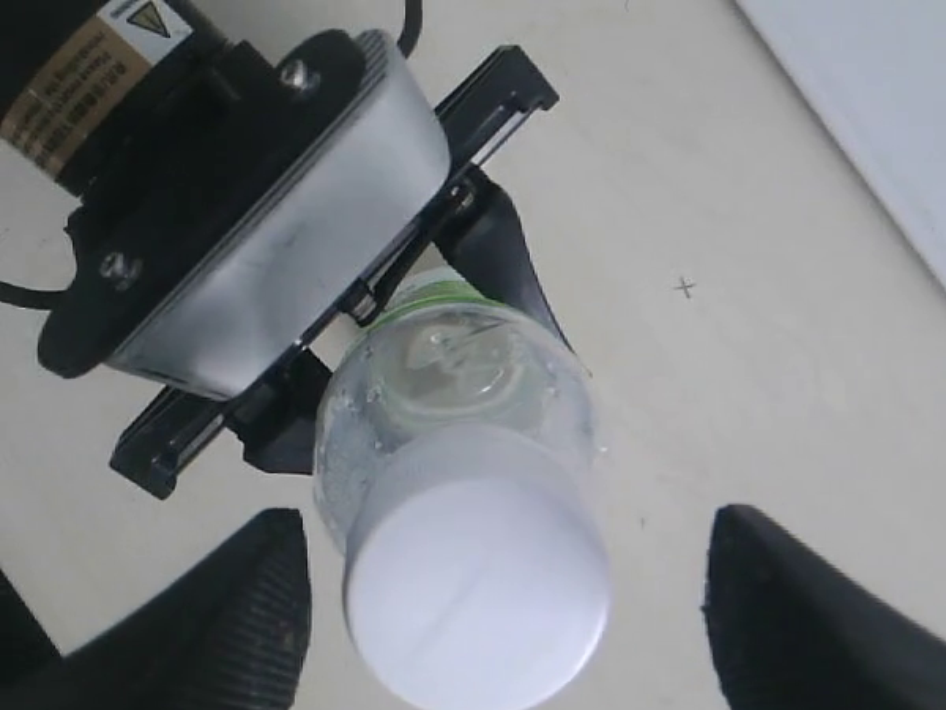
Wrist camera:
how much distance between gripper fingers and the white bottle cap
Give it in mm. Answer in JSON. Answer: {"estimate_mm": 7}
